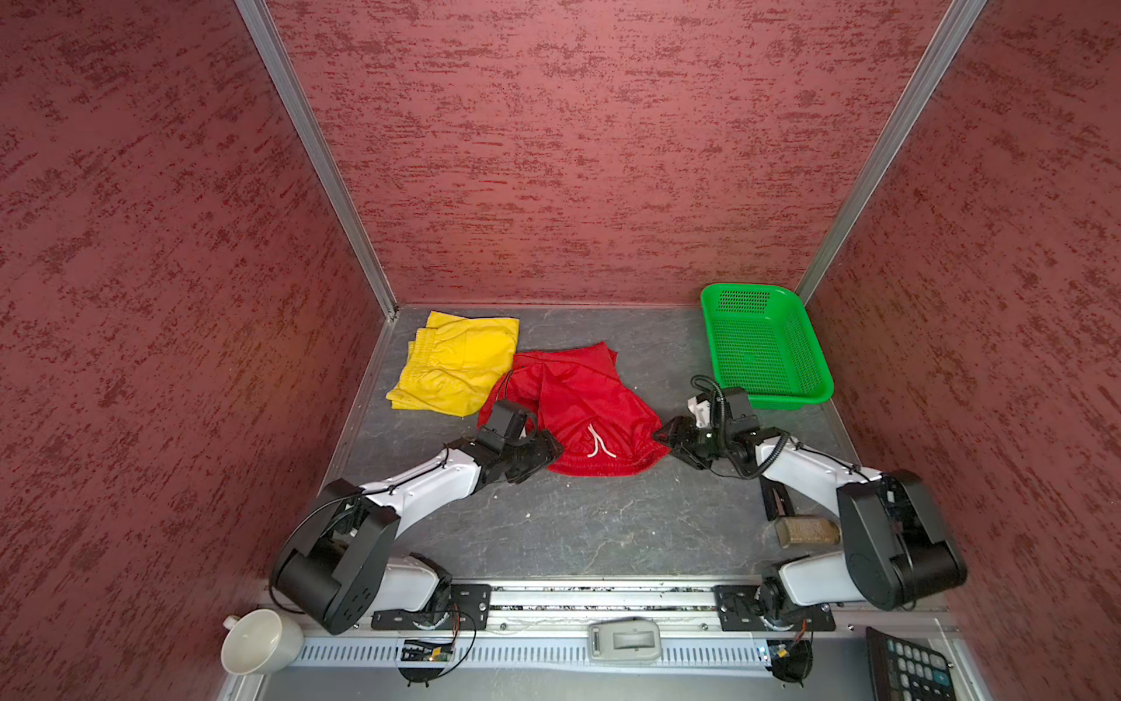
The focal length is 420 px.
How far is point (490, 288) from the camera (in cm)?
122.6
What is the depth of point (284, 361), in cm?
82.0
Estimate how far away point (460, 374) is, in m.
1.055
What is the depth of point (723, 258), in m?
1.134
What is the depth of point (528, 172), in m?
0.950
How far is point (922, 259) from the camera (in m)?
0.827
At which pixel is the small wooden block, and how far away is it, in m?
(790, 530), 0.800 m
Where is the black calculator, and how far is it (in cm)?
(900, 670), 68.1 cm
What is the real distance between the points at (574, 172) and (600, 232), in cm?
16.9
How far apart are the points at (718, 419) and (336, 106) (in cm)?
96.7
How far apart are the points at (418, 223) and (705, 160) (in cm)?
69.9
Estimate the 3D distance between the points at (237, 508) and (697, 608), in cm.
81.5
